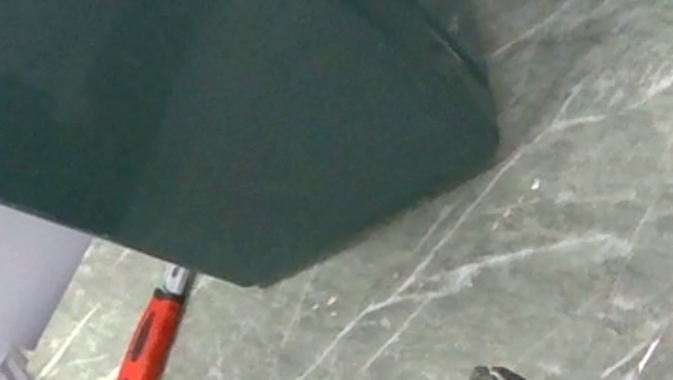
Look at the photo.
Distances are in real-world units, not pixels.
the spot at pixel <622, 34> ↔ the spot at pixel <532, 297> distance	15.0 cm
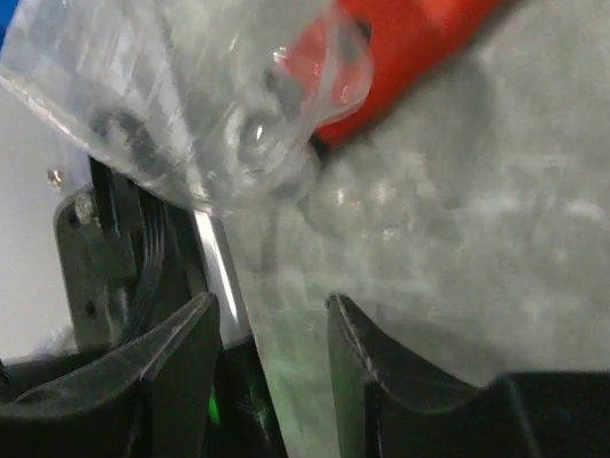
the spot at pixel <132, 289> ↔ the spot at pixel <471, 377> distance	12.1 cm
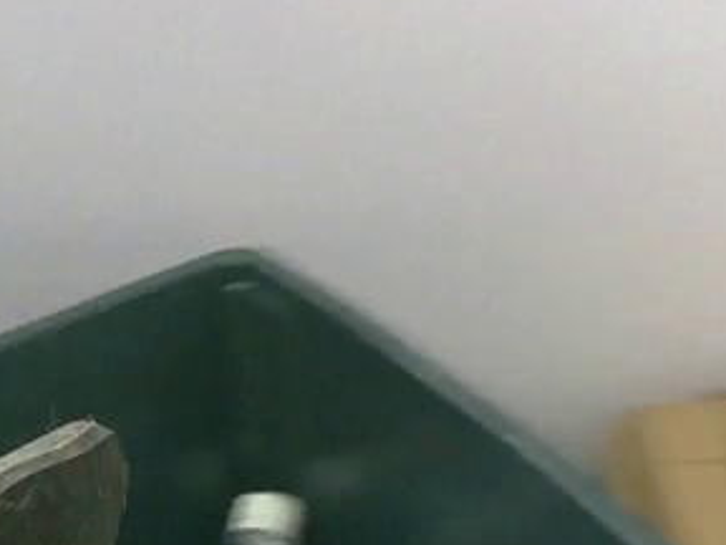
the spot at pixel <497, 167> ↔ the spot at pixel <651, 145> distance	8.1 cm
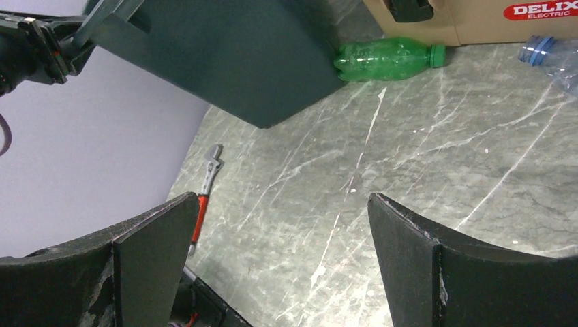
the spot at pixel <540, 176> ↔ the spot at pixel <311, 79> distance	33.9 cm
